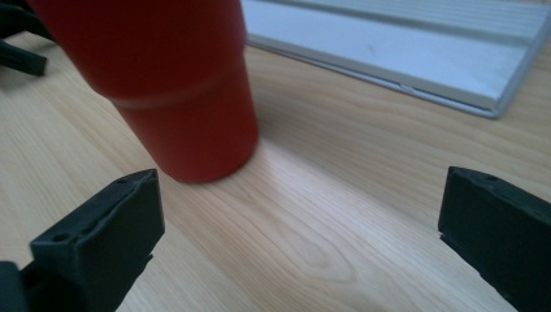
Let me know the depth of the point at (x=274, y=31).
~0.283 m
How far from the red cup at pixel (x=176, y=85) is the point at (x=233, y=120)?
~0.041 m
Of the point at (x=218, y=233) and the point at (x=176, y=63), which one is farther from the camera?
the point at (x=218, y=233)
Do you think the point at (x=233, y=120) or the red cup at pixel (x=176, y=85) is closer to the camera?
the red cup at pixel (x=176, y=85)
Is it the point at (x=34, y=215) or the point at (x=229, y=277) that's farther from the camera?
the point at (x=34, y=215)
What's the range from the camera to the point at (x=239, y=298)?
~0.129 m
